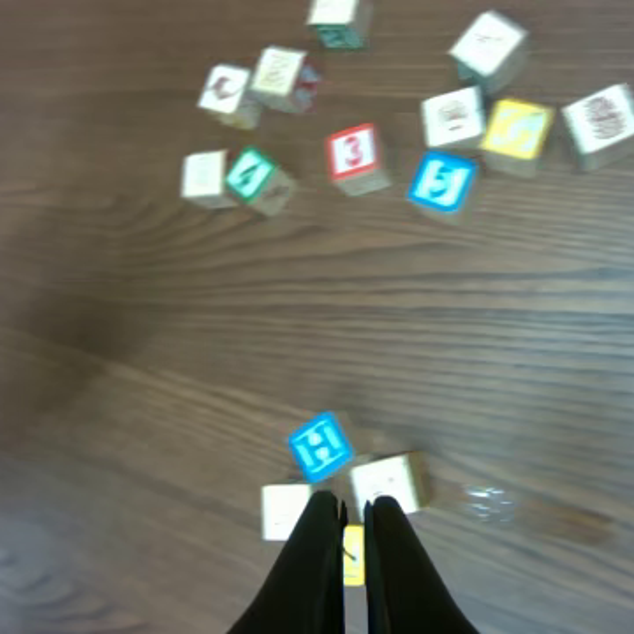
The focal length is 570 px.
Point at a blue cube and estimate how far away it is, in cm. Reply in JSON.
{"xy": [321, 446], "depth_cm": 32.2}
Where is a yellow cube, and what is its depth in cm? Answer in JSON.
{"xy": [511, 147], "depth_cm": 30.8}
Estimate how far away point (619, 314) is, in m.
0.305
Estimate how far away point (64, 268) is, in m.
0.454
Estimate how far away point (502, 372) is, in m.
0.323
